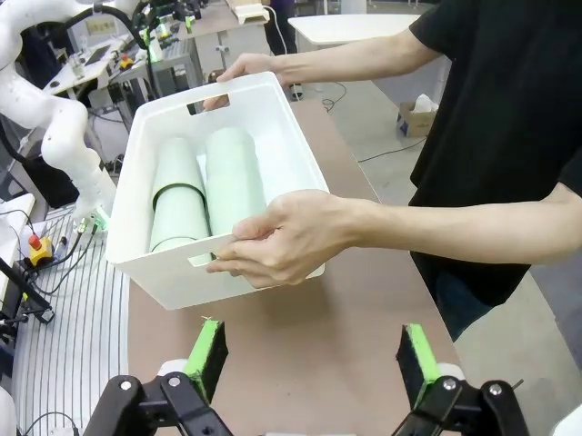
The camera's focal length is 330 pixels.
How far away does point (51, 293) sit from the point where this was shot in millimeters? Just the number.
795
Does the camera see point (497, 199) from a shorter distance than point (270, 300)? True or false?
true
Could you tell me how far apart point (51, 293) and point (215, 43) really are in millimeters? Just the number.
1997
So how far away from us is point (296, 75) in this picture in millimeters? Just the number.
585
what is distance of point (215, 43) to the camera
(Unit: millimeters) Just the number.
2043
